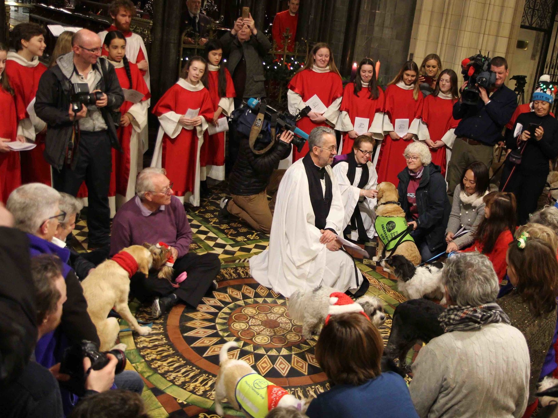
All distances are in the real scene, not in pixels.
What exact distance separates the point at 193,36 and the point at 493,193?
4.90m

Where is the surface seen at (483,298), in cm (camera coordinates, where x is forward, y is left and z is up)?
(247, -91, -40)

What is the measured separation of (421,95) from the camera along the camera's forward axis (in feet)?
22.6

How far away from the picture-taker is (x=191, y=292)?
4.41m

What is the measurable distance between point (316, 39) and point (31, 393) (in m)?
8.63

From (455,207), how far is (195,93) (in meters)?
2.99

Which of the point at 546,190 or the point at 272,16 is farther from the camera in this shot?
the point at 272,16

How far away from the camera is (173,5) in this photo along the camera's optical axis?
7.80m

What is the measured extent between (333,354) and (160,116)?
14.4ft

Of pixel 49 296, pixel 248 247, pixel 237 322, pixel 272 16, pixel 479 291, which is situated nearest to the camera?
pixel 49 296

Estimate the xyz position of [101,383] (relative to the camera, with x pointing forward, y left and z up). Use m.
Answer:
(2.10, 0.66, -0.65)

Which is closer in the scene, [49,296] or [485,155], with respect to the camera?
[49,296]

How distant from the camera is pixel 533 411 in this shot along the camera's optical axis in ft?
10.6

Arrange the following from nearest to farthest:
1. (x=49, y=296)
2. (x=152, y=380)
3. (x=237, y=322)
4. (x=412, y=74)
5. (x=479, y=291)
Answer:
(x=49, y=296)
(x=479, y=291)
(x=152, y=380)
(x=237, y=322)
(x=412, y=74)

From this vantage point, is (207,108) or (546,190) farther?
(546,190)

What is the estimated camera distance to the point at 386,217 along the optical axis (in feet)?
17.6

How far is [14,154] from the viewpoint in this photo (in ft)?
16.4

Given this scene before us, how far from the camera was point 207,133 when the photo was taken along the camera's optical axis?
21.5 ft

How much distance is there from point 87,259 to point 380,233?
8.80 ft

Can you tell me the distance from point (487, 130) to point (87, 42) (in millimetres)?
4325

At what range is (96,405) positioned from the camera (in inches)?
66.3

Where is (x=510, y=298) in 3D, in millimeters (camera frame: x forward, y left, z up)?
(2983, -1247, -485)

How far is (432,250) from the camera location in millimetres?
5628
